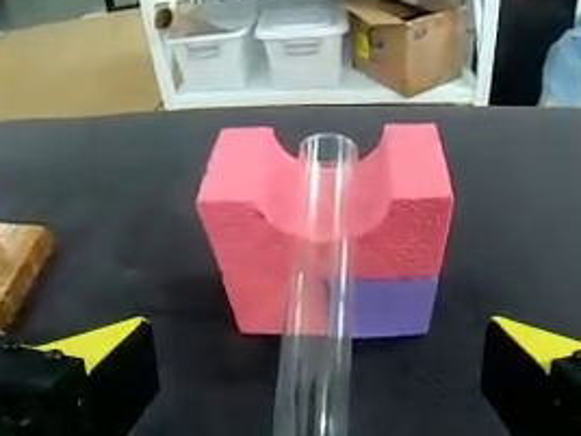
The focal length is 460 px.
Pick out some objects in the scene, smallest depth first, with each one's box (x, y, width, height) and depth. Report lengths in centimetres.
- pink foam block: [197, 124, 256, 210]; 14.0 cm
- purple foam block: [353, 278, 85, 60]; 17.1 cm
- white plastic bin: [256, 0, 91, 89]; 145.6 cm
- white plastic bin: [165, 0, 93, 91]; 154.2 cm

